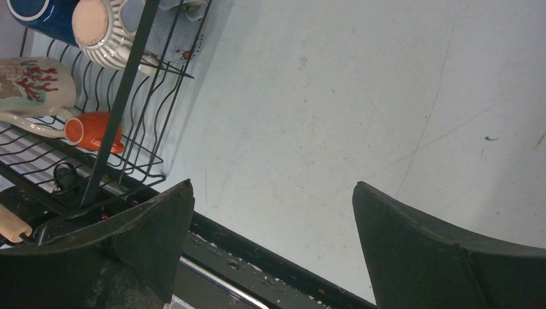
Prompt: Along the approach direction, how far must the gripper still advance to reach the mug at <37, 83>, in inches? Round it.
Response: 10 inches.

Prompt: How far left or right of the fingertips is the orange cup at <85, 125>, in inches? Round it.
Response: 11 inches to the left.

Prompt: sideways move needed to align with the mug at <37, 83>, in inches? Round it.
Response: 13 inches to the left.

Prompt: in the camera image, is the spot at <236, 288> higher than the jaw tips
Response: No.

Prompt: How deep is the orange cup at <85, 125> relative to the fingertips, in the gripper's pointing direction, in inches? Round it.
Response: 8 inches.

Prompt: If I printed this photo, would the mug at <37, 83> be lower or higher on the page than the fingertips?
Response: Higher.

